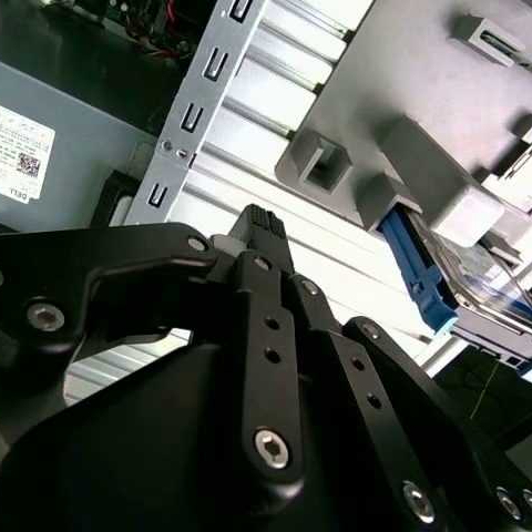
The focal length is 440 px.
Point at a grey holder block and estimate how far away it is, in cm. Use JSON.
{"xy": [399, 133], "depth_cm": 32.4}
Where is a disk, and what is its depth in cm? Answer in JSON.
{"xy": [482, 278], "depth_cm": 28.4}
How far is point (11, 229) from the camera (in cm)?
22.3
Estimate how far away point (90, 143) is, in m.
0.197
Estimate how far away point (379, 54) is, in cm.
30.7
